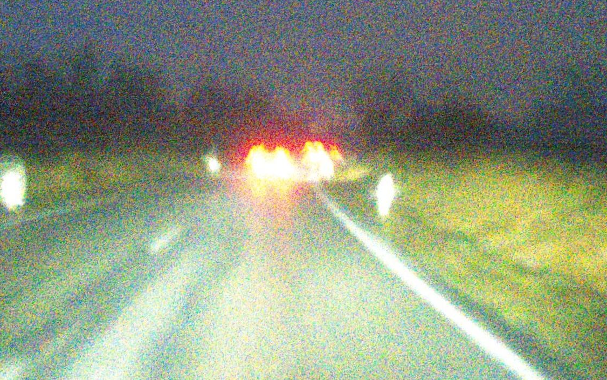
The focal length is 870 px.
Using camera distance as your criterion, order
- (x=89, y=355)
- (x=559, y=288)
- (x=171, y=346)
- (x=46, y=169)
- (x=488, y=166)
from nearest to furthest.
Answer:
(x=89, y=355) < (x=171, y=346) < (x=559, y=288) < (x=488, y=166) < (x=46, y=169)

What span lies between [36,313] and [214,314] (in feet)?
5.54

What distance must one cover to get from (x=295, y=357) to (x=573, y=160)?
2071cm

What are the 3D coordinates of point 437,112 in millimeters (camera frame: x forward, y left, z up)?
(31469, -4851, 2679)

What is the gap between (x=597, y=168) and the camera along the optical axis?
20867 mm

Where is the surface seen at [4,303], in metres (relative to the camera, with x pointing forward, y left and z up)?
(8.71, 3.01, -1.08)

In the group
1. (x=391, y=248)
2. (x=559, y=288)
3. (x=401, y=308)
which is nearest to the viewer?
(x=401, y=308)

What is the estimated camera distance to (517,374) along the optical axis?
6599 millimetres

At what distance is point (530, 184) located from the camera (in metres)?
22.7

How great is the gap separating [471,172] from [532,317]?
21.1 metres

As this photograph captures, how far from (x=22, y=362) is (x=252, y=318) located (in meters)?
2.40

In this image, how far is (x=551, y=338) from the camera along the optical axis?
25.1 ft

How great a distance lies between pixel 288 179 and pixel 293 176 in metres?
0.34

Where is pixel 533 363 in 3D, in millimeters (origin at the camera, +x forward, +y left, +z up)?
(6680, -1734, -1242)

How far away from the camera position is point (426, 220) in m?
21.7

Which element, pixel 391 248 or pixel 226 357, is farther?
pixel 391 248

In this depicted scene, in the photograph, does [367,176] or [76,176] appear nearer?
[367,176]

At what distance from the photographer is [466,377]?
630 centimetres

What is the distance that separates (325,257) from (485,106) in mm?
19285

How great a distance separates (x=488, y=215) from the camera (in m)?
21.6

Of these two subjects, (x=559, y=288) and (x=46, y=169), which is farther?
(x=46, y=169)

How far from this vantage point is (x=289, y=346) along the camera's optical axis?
7.03m

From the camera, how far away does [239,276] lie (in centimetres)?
1082
